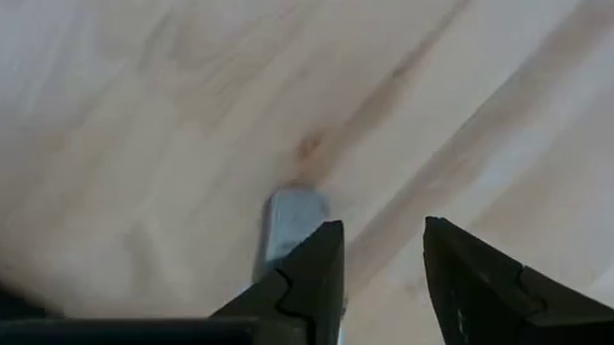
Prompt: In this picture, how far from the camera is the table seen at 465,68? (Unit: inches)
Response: 7.3 in.

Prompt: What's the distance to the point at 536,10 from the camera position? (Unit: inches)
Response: 6.9 in.

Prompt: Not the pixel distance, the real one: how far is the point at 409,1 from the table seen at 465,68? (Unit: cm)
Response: 4.2 cm.

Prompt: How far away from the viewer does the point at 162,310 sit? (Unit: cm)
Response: 22.8 cm.

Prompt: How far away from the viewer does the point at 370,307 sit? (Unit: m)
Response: 0.231 m.

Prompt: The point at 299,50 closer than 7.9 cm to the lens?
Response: No.

